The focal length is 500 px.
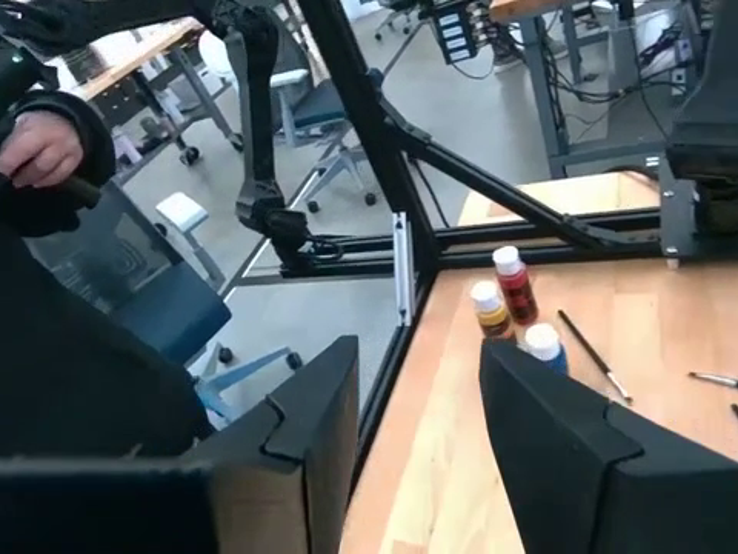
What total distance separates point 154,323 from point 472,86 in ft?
8.229

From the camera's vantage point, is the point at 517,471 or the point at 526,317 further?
the point at 526,317

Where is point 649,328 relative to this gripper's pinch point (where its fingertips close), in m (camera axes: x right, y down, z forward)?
(0.282, 0.036, 0.406)

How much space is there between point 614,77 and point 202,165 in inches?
132.86

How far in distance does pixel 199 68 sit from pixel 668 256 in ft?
13.305

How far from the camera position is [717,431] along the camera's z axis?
0.416 metres

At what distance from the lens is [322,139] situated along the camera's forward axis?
9.007ft

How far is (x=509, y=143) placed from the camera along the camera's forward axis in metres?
2.472

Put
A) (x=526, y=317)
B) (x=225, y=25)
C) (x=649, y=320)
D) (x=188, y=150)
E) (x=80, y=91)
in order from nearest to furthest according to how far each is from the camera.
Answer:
(x=649, y=320), (x=526, y=317), (x=225, y=25), (x=80, y=91), (x=188, y=150)

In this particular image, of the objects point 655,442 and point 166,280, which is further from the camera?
point 166,280

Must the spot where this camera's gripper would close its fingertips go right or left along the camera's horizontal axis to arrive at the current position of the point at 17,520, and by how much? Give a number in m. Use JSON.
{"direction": "left", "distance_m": 0.037}

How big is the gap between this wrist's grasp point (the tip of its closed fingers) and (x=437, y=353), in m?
0.517

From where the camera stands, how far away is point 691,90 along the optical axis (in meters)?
1.821

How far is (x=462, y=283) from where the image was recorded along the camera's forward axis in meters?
0.689

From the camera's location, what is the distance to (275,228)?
2.608 ft

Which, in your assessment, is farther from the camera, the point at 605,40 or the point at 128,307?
the point at 605,40

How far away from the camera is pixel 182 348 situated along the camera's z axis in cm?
150.0

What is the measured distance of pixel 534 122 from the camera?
2.546 meters

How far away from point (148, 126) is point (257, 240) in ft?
5.228

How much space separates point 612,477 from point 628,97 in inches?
91.46

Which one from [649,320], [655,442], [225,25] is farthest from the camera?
[225,25]

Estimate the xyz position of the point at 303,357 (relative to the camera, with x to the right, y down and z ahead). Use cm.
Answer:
(-26.1, 32.3, 201.0)

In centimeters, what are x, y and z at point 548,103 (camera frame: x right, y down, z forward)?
(63.3, -61.1, 173.9)

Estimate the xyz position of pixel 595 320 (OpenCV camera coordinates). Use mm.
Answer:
(254, 49, 551)

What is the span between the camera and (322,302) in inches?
87.90

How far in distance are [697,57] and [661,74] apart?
0.132m

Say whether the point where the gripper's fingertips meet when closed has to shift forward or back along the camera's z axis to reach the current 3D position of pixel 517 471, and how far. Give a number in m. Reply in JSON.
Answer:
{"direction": "back", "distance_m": 0.024}
